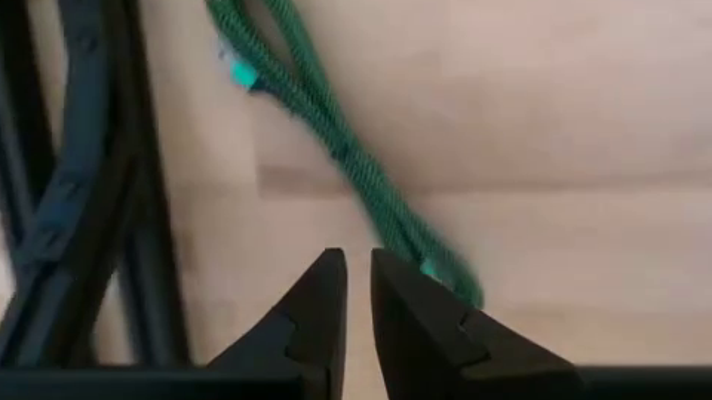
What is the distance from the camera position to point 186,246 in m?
0.212

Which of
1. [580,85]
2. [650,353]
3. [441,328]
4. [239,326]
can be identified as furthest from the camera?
[239,326]

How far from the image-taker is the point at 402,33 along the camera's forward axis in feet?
0.575

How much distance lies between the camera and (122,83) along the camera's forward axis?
0.580 ft

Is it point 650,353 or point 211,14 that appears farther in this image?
point 650,353

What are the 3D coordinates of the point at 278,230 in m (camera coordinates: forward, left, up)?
(0.203, 0.033, -0.013)

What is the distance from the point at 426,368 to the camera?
0.071 m

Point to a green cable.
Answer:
(313, 97)

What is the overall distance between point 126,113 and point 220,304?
0.309ft

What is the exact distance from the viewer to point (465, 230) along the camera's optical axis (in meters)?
0.192

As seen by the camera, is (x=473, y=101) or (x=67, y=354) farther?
(x=473, y=101)

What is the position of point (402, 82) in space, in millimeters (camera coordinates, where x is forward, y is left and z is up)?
(180, -17, 44)

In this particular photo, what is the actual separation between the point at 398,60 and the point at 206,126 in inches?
3.24

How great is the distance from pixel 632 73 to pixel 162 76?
175 mm

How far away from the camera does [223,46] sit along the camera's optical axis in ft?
0.587

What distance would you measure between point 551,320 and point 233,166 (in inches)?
5.59

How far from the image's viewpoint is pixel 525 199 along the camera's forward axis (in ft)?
0.607

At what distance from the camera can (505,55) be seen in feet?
0.566
